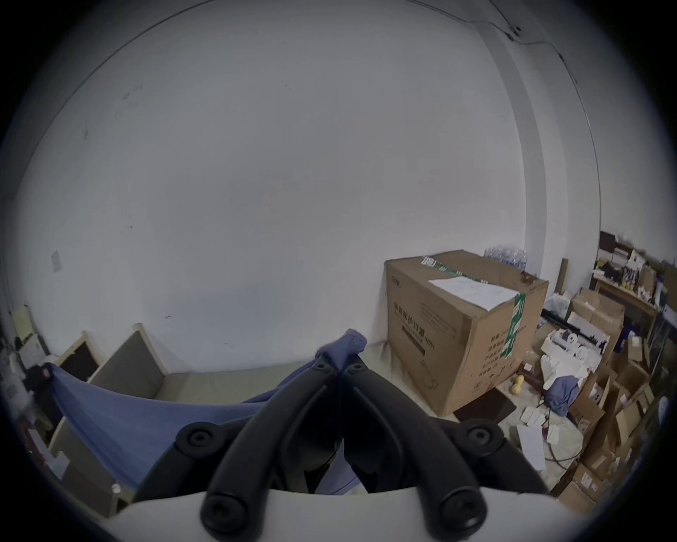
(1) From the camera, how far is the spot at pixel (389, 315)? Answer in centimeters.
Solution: 109.6 cm
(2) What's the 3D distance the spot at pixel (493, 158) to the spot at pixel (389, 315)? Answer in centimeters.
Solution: 133.0 cm
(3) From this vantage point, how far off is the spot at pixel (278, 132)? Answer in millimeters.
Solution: 747 mm
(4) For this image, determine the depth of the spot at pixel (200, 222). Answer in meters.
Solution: 0.782 m
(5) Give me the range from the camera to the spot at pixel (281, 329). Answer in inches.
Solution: 40.1 in
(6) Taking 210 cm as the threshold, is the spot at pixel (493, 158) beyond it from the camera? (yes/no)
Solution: no
